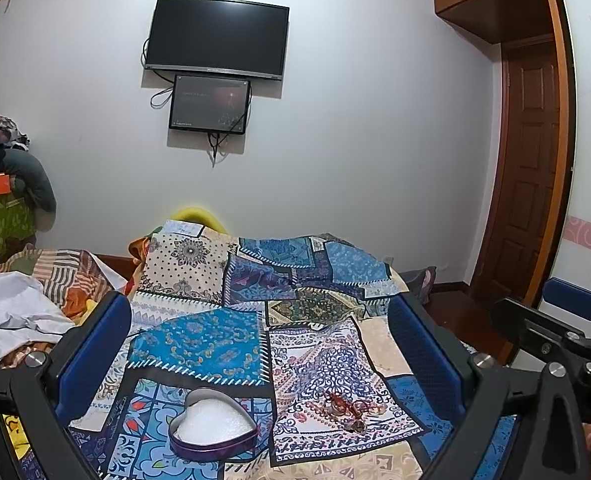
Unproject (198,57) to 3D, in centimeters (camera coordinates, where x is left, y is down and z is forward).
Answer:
(47.8, -92.5, 130.6)

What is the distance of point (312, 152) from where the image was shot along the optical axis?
1679 mm

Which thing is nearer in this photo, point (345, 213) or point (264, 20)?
point (264, 20)

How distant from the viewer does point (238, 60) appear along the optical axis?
1363mm

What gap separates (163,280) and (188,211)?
0.930m

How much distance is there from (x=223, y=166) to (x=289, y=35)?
0.847m

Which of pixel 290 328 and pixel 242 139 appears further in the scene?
pixel 242 139

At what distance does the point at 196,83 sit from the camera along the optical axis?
4.408 ft

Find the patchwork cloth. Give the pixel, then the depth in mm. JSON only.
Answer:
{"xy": [203, 340], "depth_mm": 493}

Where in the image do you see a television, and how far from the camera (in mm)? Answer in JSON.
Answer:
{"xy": [216, 36], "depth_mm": 1292}

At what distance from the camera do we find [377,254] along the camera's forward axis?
2.001 meters

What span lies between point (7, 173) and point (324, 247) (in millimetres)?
1552

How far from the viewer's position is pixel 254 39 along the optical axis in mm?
1347

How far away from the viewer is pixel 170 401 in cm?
35.1

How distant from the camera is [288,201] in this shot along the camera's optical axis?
1738 millimetres

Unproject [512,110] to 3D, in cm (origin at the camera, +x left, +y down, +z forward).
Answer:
(-165.7, -88.5, 170.4)

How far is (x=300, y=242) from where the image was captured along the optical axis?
112.4 cm

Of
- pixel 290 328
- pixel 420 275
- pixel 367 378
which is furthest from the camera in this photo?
pixel 420 275

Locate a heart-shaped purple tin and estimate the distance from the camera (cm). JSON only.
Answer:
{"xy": [213, 427], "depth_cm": 30.6}

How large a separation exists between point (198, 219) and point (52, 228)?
0.946 metres
